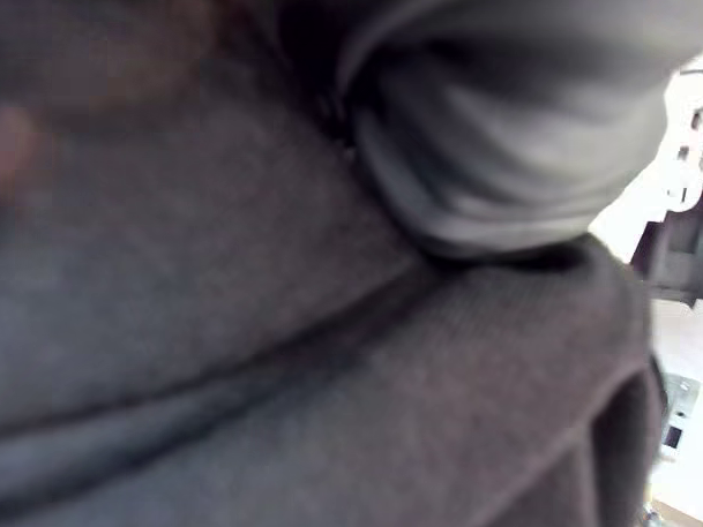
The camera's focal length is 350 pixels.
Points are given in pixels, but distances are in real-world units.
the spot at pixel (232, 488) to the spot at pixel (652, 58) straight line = 7.0 cm
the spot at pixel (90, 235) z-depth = 5.2 cm
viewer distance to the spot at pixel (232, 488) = 4.2 cm
